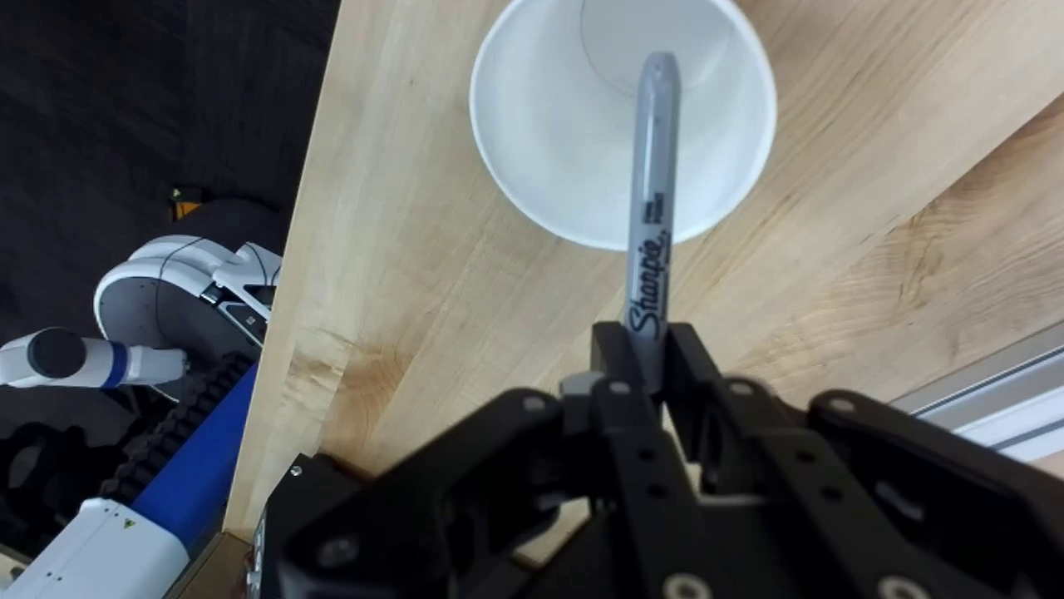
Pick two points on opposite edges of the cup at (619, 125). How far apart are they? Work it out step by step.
True size ≈ 8.8 cm
Edge pixels: (472, 125), (775, 125)
Size in the image = 775 − 472 = 303 px
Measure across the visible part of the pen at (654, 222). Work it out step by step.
True size ≈ 1.1 cm
Edge pixels: (630, 221), (672, 224)
Size in the image = √((672 − 630)² + (224 − 221)²) = 42 px
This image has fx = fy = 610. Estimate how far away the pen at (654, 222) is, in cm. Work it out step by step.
Distance from the camera = focal length × true size ÷ size in the image = 610 × 1.1 ÷ 42 = 16.0 cm
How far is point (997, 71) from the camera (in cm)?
23.7
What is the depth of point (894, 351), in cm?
33.2
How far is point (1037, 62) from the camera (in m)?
0.23
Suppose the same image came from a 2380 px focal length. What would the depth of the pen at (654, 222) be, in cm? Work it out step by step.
Distance from the camera = focal length × true size ÷ size in the image = 2380 × 1.1 ÷ 42 = 62.3 cm
